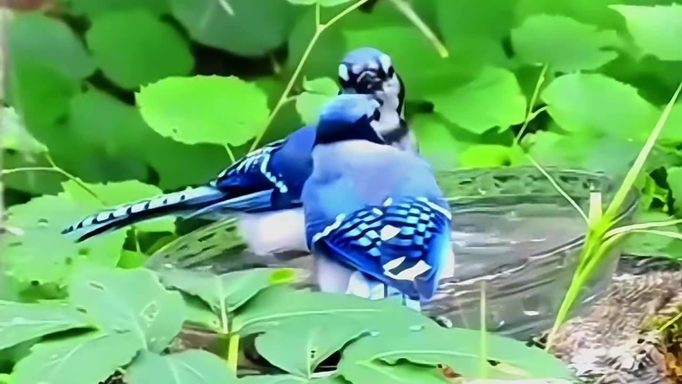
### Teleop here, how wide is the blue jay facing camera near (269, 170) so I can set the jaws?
0.092 metres.

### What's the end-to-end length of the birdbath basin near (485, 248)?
0.287 metres.

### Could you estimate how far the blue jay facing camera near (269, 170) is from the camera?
0.780 metres.

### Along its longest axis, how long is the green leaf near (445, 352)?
0.126 metres.

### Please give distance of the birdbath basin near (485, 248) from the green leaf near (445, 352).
0.082 metres.

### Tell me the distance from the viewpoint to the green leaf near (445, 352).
0.727 metres.

